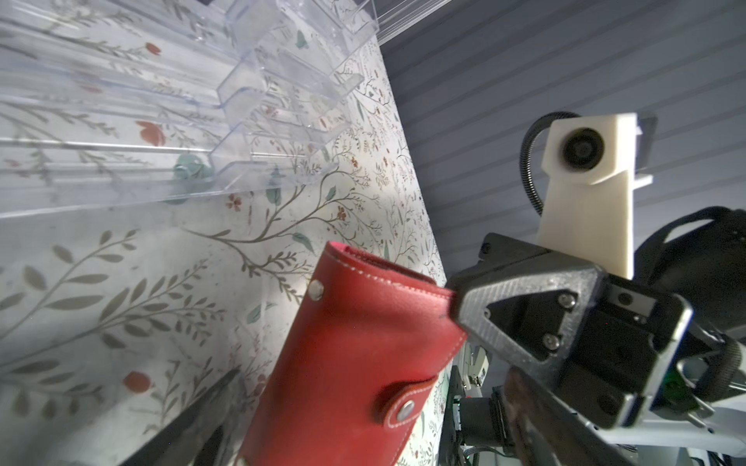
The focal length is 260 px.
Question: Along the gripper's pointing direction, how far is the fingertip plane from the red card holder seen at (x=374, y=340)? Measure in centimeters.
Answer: approximately 0.7 cm

